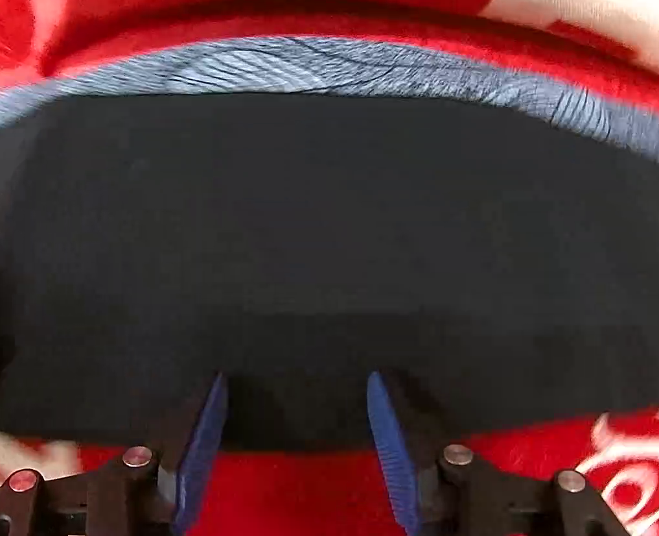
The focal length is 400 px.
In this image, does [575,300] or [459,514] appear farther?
[575,300]

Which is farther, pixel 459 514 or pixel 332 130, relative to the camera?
pixel 332 130

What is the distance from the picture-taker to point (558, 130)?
0.513ft

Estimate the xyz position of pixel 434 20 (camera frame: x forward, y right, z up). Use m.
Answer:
(0.187, 0.061, 0.138)

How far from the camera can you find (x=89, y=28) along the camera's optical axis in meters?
0.20

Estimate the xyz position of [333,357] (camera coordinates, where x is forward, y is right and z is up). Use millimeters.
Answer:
(131, 1, -30)

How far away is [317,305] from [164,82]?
13.6cm

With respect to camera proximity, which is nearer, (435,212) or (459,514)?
(459,514)

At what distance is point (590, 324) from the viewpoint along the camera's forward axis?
13.3 cm

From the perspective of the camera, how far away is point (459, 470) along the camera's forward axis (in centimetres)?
7.3

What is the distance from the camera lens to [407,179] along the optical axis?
0.15 m

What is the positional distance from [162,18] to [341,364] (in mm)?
228

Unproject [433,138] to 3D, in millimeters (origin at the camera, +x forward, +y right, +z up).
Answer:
(155, 43, 53)

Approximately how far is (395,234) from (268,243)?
4.6 cm

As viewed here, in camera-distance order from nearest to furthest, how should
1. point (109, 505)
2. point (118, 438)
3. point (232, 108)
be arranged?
point (109, 505) < point (118, 438) < point (232, 108)

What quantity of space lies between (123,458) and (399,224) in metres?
0.12

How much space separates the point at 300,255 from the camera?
0.14 m

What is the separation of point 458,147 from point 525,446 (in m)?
0.12

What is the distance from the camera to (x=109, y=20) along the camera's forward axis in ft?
0.65

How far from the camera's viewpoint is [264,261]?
14.1 centimetres

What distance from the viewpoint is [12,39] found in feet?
0.67

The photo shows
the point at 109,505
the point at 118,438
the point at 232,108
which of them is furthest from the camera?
the point at 232,108

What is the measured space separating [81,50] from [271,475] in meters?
0.28
